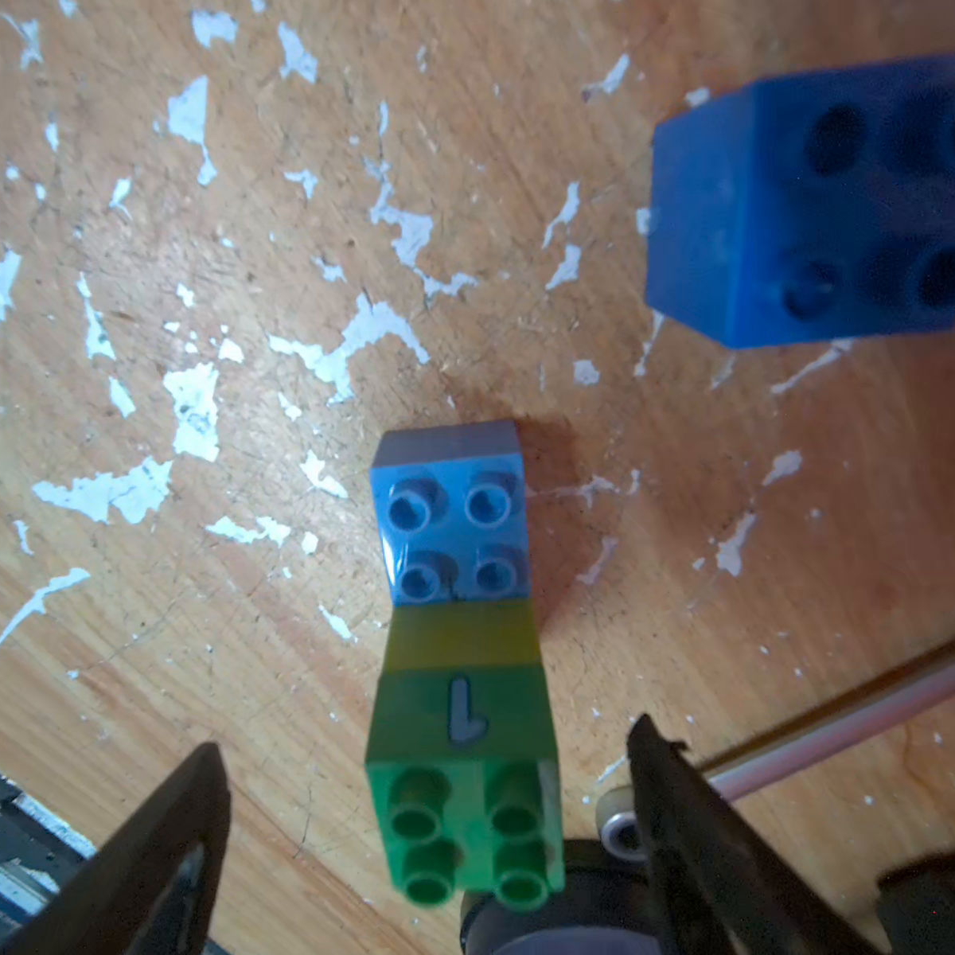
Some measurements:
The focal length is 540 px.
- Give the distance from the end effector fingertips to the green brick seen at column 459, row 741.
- 1.2 centimetres.
